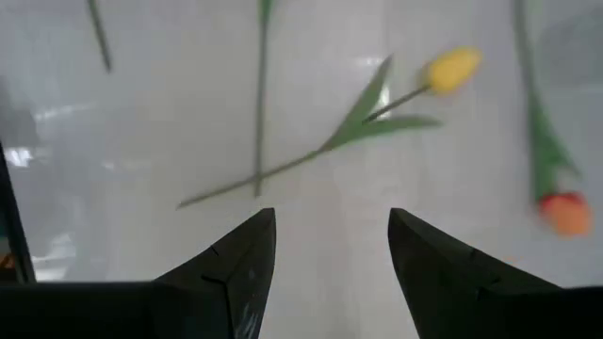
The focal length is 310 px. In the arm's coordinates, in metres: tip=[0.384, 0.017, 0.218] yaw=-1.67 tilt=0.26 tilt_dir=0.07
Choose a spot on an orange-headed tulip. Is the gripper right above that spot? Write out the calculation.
Orange-headed tulip: pixel (565, 213)
Going straight down, the gripper lands at: (325, 169)
Gap right in the picture ≈ 0.238 m
Gap up in the picture ≈ -0.041 m
Picture right, in the arm's axes = (cos(yaw), sin(yaw)) = (cos(-1.67), sin(-1.67)) = (-0.099, -0.995)
Picture up, in the arm's axes = (-sin(yaw), cos(yaw)) = (0.995, -0.099)
Move = gap right * picture right + gap up * picture up = 0.238 * (-0.099, -0.995) + (-0.041) * (0.995, -0.099) = (-0.064, -0.233) m
Goal = tip + move = (0.384, 0.017) + (-0.064, -0.233) = (0.320, -0.216) m
Length of the move = sqrt((-0.064)^2 + (-0.233)^2) = 0.242 m
Lined up (within 0.02 m)? 0.242 >= 0.02, so no
